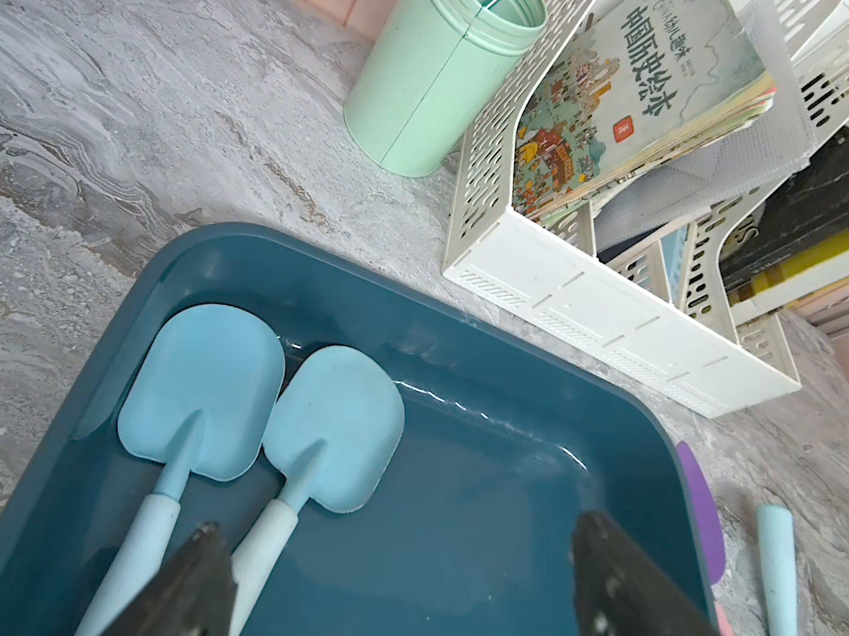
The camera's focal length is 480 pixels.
gripper advance to level with the dark teal storage box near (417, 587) - 4 inches.
the shovel near (336, 423) distance (gripper tips) - 8 inches.
in-plane offset from the gripper axis to the dark teal storage box - 0 inches to the right and 7 inches down.
